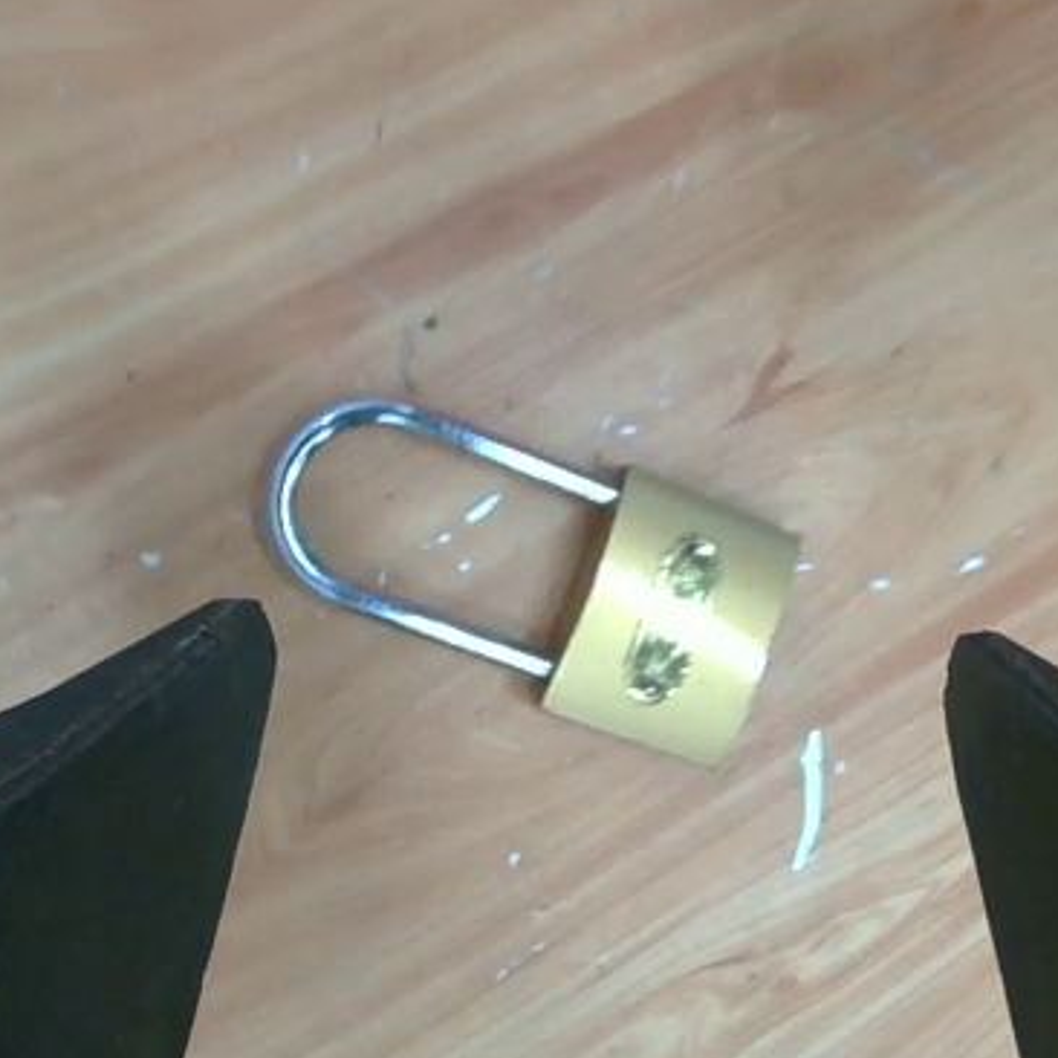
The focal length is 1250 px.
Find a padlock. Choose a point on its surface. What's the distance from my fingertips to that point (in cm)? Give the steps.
Where the fingertips would meet: pixel (605, 648), depth ~ 14.9 cm
Padlock: pixel (654, 669), depth ~ 27.4 cm
Ahead = object depth - fingertip depth = 27.4 - 14.9 = 12.5 cm
Right of the fingertips ~ 1.0 cm
Down from the fingertips ~ 2.0 cm
Distance = sqrt(ahead**2 + right**2 + down**2) = sqrt(12.5**2 + 1.0**2 + 2.0**2) = 12.7 cm
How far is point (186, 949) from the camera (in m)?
0.123
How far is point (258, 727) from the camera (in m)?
0.148
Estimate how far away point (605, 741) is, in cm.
28.7
